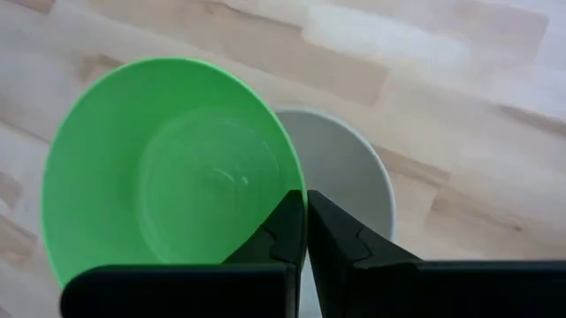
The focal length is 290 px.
Forward distance along the tool axis, fingertips to the held bowl @ x=172, y=172? (in centimetres) Reply in plain English.
Answer: The held bowl @ x=172, y=172 lies ahead of the gripper tips, along the gripper axis, by 4.0 centimeters.
how far left-right is the held bowl @ x=172, y=172 relative to the hand
(in centimetres) Reply in plain English.
Answer: The sideways correction needed to align the end effector with the held bowl @ x=172, y=172 is 6.7 centimeters left.
